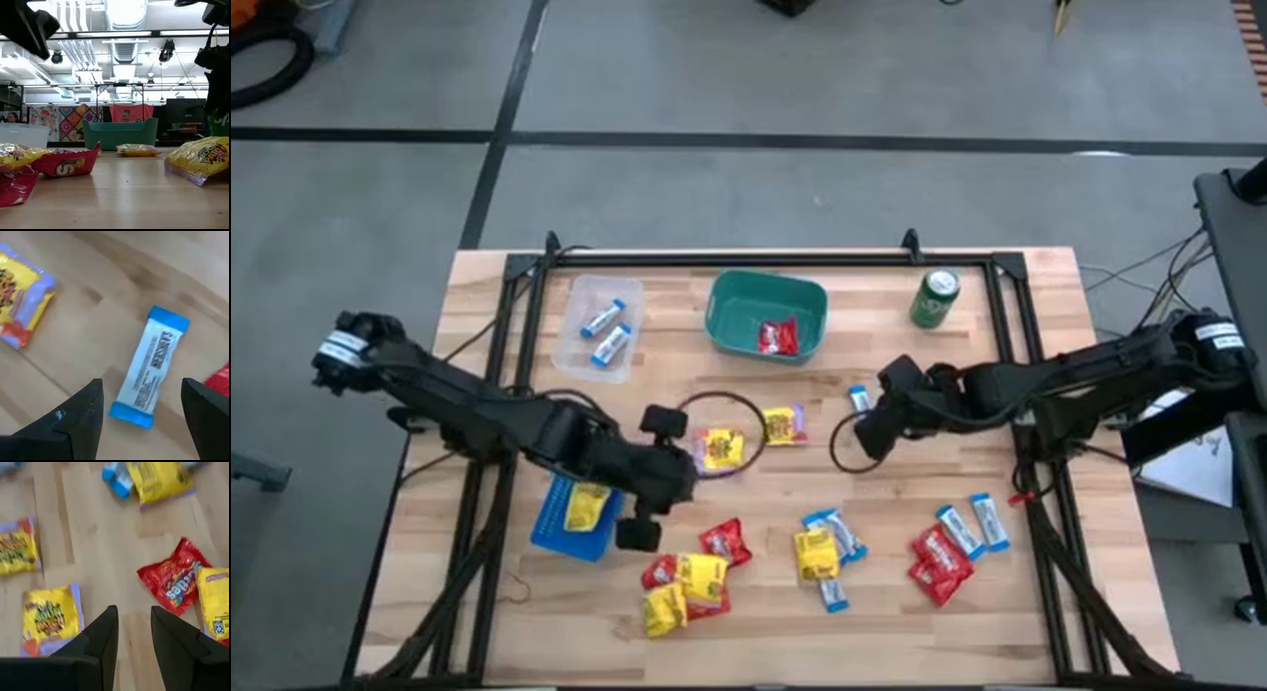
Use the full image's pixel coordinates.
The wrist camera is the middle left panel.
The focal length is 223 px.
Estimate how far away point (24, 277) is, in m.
0.193
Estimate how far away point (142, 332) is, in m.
0.191
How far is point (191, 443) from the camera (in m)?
0.170
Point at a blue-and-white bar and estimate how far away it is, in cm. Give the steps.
Location: (149, 368)
Endpoints: (129, 421), (170, 312)
Size in pixels = sqrt((170 - 129)^2 + (421 - 312)^2) = 116 px
Physical size ≈ 9.2 cm
Depth = focal length * physical size / size in pixels = 223 * 9.2 / 116 = 17.7 cm
